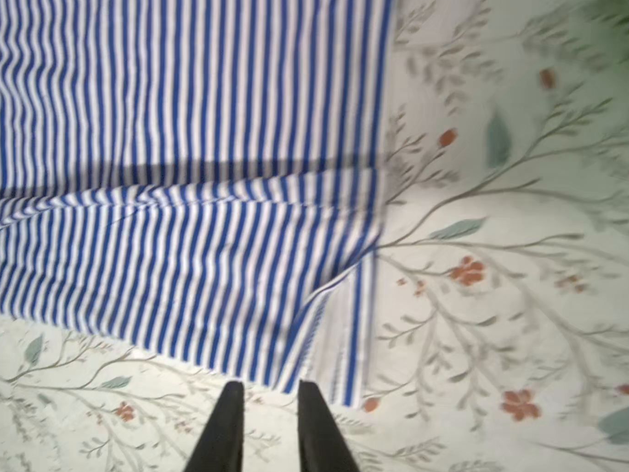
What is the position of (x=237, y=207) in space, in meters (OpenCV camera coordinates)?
(-0.049, -0.017, 0.189)

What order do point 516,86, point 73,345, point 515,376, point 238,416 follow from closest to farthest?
1. point 238,416
2. point 516,86
3. point 515,376
4. point 73,345

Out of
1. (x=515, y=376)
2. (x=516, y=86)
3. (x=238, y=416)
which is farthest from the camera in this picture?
(x=515, y=376)

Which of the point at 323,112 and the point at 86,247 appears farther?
the point at 86,247

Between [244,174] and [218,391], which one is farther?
[218,391]

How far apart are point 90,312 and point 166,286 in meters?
0.066

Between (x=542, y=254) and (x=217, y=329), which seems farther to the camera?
(x=217, y=329)

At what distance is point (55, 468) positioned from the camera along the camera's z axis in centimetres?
23.4

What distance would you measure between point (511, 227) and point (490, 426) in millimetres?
107

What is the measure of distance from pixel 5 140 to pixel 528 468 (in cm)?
39.4

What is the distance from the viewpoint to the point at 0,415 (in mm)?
232

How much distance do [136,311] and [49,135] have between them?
0.132 metres

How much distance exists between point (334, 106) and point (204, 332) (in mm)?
157

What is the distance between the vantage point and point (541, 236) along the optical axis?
17.8 cm

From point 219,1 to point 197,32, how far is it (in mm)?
21

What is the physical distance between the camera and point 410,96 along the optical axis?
172 millimetres

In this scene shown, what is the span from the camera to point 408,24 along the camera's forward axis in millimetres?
167

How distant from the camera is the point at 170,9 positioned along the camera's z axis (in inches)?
6.83

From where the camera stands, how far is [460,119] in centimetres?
17.2

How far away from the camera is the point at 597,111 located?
0.167 meters

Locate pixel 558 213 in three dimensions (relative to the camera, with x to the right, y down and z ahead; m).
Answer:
(0.122, -0.011, 0.176)

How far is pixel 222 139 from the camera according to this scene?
0.601 feet

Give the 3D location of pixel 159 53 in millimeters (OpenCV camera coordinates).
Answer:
(-97, -107, 177)
